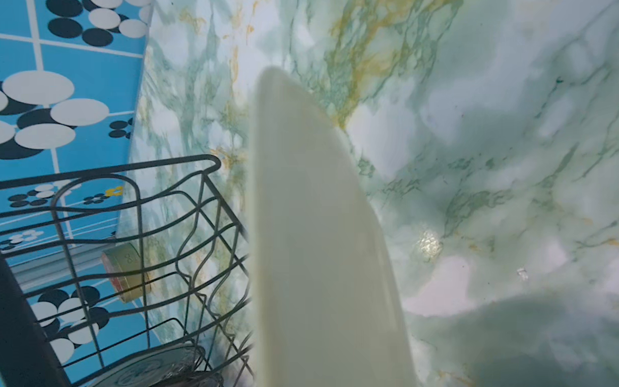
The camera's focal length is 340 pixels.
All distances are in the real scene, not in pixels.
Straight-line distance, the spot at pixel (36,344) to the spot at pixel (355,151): 17 centimeters.
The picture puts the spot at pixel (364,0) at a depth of 17 centimeters.
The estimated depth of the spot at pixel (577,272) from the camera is 11 centimeters.
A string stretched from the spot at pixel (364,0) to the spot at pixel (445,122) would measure 7 centimeters.
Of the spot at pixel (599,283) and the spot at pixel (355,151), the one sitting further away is the spot at pixel (355,151).
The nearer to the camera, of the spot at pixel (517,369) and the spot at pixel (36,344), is the spot at pixel (517,369).
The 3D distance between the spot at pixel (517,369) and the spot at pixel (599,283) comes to 6 centimeters.
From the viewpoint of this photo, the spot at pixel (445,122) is 15 centimeters away.
